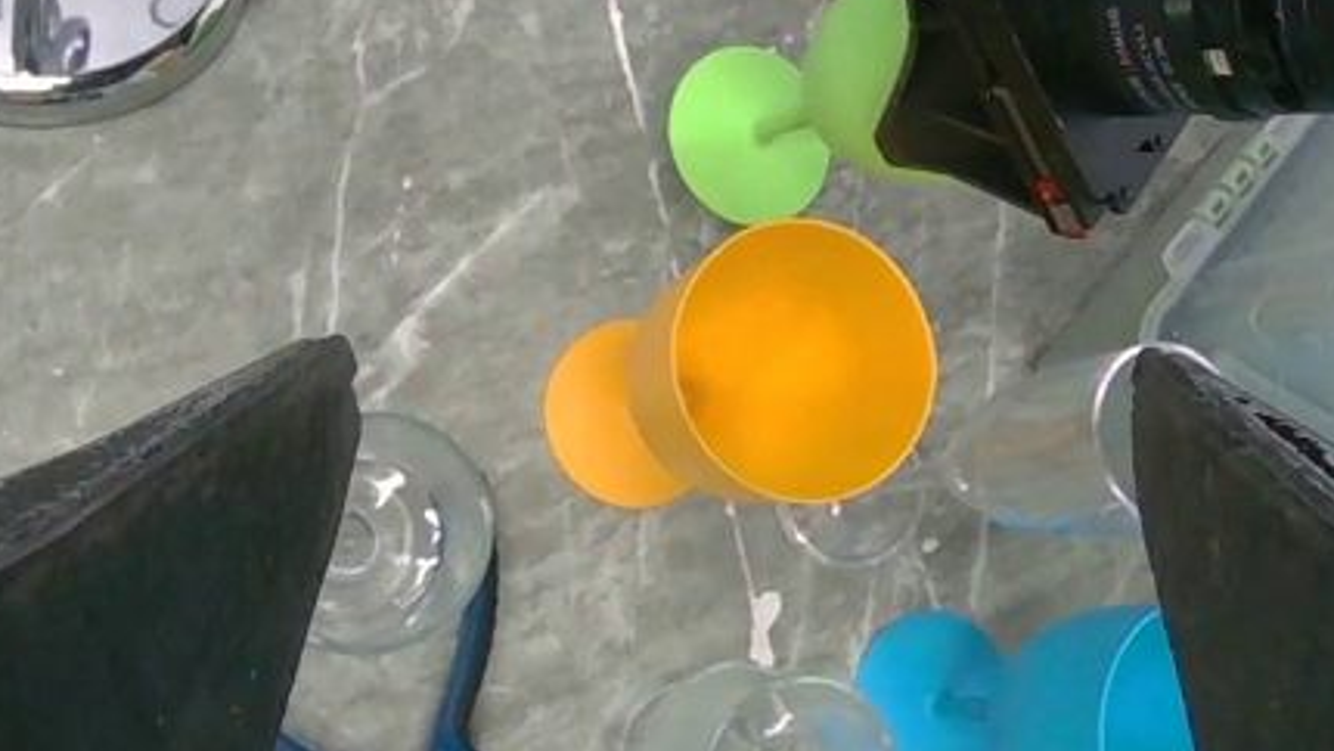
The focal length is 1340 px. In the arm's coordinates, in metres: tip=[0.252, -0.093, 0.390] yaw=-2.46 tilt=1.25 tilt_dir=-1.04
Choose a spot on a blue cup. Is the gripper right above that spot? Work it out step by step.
Blue cup: pixel (1065, 718)
Going straight down, the gripper lands at: (341, 575)
Error right in the picture: about 0.205 m
Error up in the picture: about -0.044 m
Picture right, in the arm's axes = (cos(yaw), sin(yaw)) = (cos(-2.46), sin(-2.46)) = (-0.777, -0.630)
Picture up, in the arm's axes = (-sin(yaw), cos(yaw)) = (0.630, -0.777)
Move = error right * picture right + error up * picture up = 0.205 * (-0.777, -0.630) + (-0.044) * (0.630, -0.777) = (-0.187, -0.095) m
New position = tip + move = (0.252, -0.093) + (-0.187, -0.095) = (0.065, -0.188) m
Length of the move = sqrt((-0.187)^2 + (-0.095)^2) = 0.210 m
Lined up (within 0.02 m)? 0.210 >= 0.02, so no
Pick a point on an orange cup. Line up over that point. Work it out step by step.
Orange cup: pixel (746, 395)
Going straight down, the gripper lands at: (341, 575)
Error right in the picture: about 0.120 m
Error up in the picture: about 0.061 m
Picture right, in the arm's axes = (cos(yaw), sin(yaw)) = (cos(-2.46), sin(-2.46)) = (-0.777, -0.630)
Picture up, in the arm's axes = (-sin(yaw), cos(yaw)) = (0.630, -0.777)
Move = error right * picture right + error up * picture up = 0.120 * (-0.777, -0.630) + 0.061 * (0.630, -0.777) = (-0.055, -0.123) m
New position = tip + move = (0.252, -0.093) + (-0.055, -0.123) = (0.197, -0.216) m
Length of the move = sqrt((-0.055)^2 + (-0.123)^2) = 0.135 m
Lined up already (within 0.02 m)? 0.135 >= 0.02, so no
